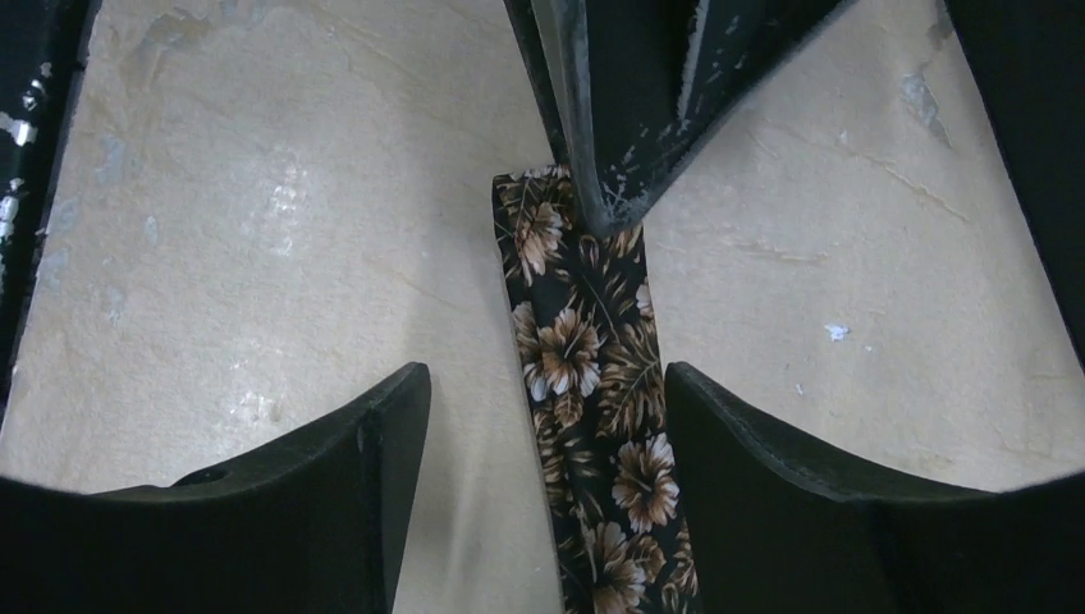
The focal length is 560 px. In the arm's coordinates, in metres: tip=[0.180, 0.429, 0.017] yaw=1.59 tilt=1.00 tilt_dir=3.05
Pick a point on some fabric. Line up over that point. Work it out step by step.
Fabric: at (575, 274)
Where the gripper would land: (546, 372)
Error right in the picture ≈ 0.006 m
Error up in the picture ≈ 0.026 m
Picture right, in the arm's axes = (cos(yaw), sin(yaw)) = (cos(1.59), sin(1.59)) = (-0.019, 1.000)
Picture up, in the arm's axes = (-sin(yaw), cos(yaw)) = (-1.000, -0.019)
Move = error right · picture right + error up · picture up = 0.006 · (-0.019, 1.000) + 0.026 · (-1.000, -0.019) = (-0.026, 0.006) m
Target = tip + move = (0.180, 0.429) + (-0.026, 0.006) = (0.154, 0.435) m
Distance to move = √((-0.026)² + 0.006²) = 0.027 m
Lined up before the move (within 0.02 m)? 0.027 ≥ 0.02, so no
